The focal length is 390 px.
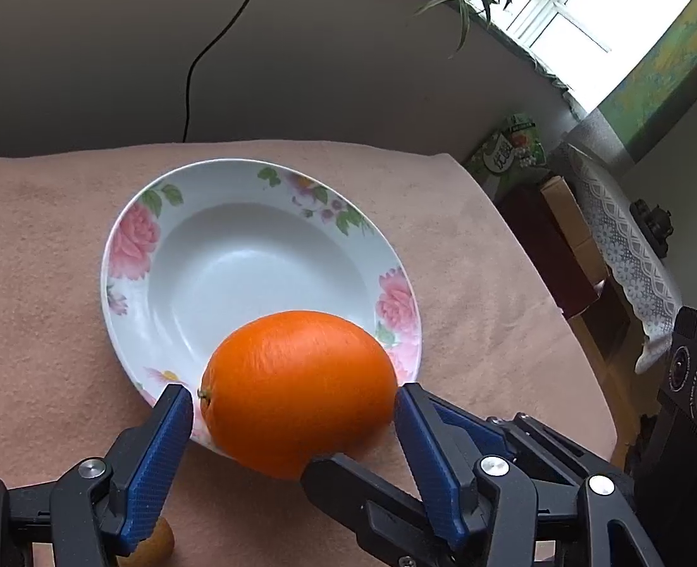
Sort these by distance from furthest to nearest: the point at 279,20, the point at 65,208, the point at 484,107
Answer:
1. the point at 484,107
2. the point at 279,20
3. the point at 65,208

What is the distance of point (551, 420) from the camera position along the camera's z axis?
308mm

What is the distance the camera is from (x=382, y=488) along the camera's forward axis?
8.9 cm

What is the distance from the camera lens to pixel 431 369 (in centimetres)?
26.2

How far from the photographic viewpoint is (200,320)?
0.622 feet

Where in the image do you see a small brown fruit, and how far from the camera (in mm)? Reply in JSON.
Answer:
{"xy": [152, 550], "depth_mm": 107}

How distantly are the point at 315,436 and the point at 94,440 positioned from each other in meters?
0.106

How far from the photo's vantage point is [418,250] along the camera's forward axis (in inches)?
13.03

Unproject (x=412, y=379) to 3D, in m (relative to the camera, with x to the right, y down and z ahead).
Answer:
(0.036, 0.052, 0.206)

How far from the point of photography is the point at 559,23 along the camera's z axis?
1476 mm

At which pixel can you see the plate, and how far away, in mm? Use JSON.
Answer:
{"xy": [114, 274], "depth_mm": 149}

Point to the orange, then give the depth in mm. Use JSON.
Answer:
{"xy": [297, 388], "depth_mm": 107}

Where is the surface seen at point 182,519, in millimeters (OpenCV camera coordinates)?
(-69, 103, 135)

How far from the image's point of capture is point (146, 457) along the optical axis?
74mm

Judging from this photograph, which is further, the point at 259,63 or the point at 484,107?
the point at 484,107

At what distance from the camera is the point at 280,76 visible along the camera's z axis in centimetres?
40.8

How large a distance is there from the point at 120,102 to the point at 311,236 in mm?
261

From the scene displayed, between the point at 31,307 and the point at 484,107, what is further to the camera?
the point at 484,107

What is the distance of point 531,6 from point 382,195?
198.1 centimetres

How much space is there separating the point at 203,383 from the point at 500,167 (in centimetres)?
85.2
